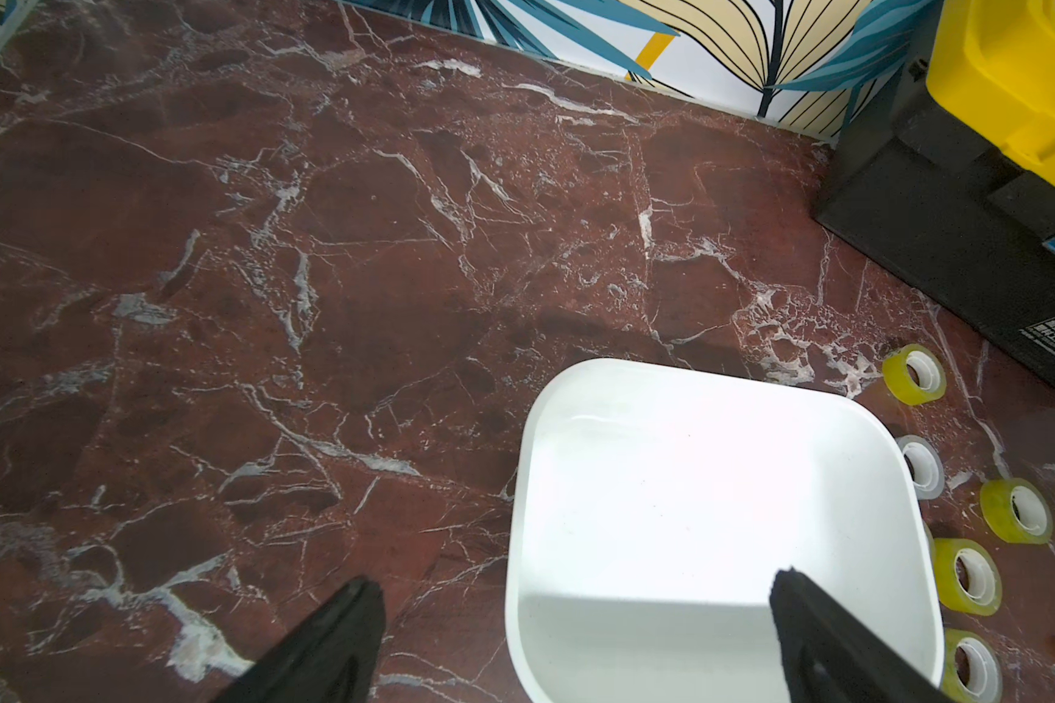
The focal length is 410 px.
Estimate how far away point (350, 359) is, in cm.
26.3
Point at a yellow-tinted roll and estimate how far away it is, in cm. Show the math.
Location: (1013, 505)
Endpoints: (982, 511), (1050, 511)
Size in pixels = 1050 - 982 = 68 px
Physical size ≈ 5.4 cm
Depth = focal length * physical size / size in pixels = 410 * 5.4 / 68 = 32.6 cm
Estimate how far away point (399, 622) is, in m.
0.224
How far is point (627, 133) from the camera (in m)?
0.390
